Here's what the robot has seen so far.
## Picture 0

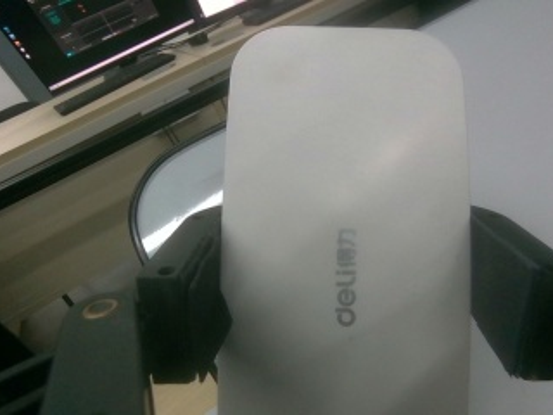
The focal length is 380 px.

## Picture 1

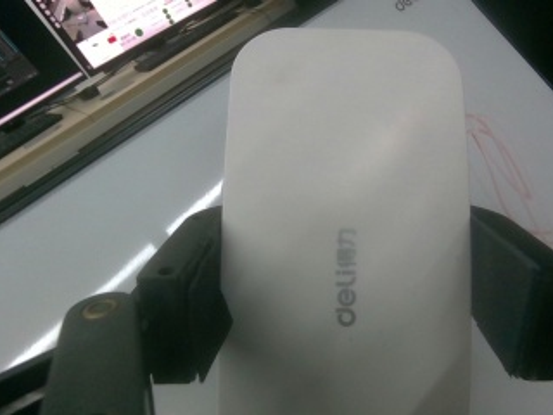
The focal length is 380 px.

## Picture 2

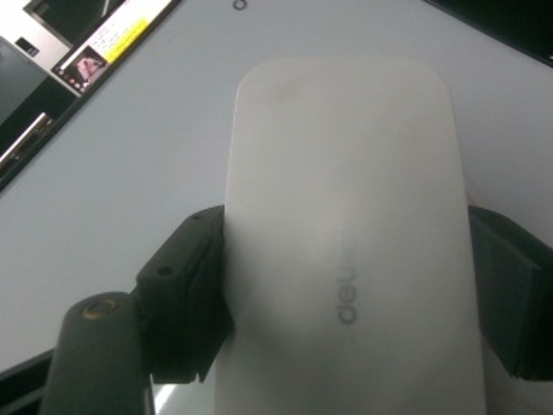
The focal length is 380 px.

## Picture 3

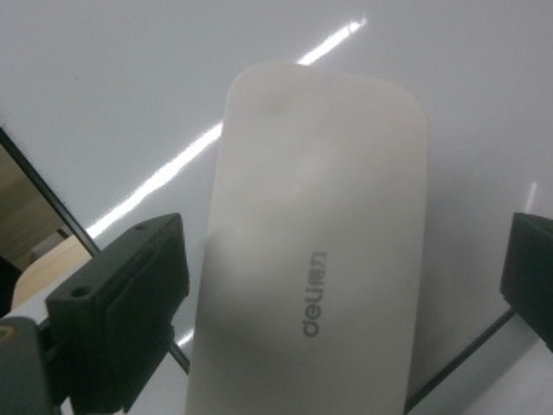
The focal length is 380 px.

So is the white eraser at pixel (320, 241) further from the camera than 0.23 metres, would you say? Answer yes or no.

No

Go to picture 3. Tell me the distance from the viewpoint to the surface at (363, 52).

The surface at (363, 52) sits about 0.134 metres away.

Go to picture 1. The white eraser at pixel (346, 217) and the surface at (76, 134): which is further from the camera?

I'd go with the surface at (76, 134).

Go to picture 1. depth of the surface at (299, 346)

0.085 metres or so.

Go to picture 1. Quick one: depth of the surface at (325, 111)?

I'd estimate 0.095 metres.

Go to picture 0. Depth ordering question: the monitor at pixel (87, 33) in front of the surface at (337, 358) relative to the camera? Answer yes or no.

No

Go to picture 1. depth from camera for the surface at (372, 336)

Its depth is about 0.083 metres.

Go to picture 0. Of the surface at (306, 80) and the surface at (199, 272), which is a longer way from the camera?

The farther one is the surface at (306, 80).

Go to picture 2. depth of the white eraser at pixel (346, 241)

About 0.088 metres from the camera.

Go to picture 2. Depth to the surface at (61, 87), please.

Its depth is about 1.493 metres.

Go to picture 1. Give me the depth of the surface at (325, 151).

0.092 metres from the camera.

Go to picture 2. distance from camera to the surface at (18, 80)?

Somewhere near 3.698 metres.

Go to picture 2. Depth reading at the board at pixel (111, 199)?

I'd estimate 0.134 metres.

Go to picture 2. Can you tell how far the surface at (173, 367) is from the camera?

0.074 metres or so.

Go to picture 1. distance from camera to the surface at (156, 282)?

Maybe 0.070 metres.

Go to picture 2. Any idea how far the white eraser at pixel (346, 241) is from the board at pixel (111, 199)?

Straight line: 0.087 metres.

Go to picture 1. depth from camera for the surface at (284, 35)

It's about 0.105 metres away.

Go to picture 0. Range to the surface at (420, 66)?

It's 0.097 metres away.

